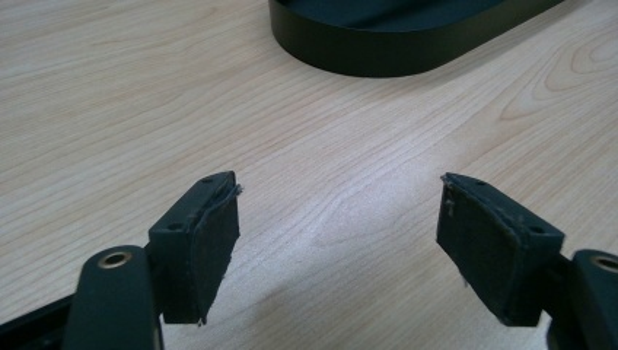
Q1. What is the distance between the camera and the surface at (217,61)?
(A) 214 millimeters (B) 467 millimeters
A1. A

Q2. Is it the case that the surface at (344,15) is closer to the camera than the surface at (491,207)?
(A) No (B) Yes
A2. A

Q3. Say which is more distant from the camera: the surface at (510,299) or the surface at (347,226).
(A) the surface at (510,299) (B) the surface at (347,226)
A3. B

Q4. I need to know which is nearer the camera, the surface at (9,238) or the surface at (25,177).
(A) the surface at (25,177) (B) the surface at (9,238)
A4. B

